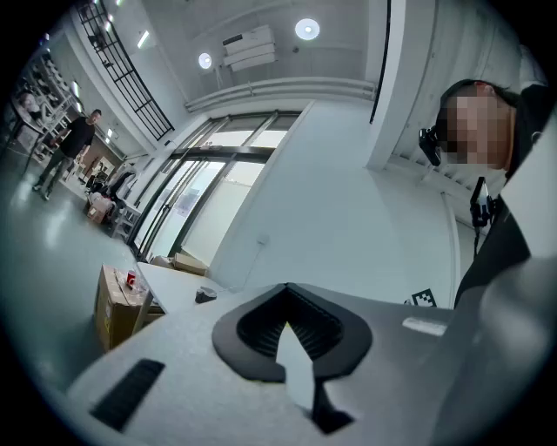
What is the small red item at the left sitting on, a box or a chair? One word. Box
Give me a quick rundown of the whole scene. It's a fisheye view of a bright indoor workspace with white walls, large glass doors and round ceiling lights. One person with a pixelated face is close by on the right, and another in dark clothes stands farther back on the left. A cardboard box and a white table are on the left, and a dark gripper-like part is in the foreground.
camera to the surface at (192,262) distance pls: 0.994 m
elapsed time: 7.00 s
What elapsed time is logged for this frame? The logged elapsed time is 7.00 s.
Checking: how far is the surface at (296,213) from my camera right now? 1.193 m
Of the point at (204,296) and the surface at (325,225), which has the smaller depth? The point at (204,296)
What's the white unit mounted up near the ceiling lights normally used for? Heating or cooling the room
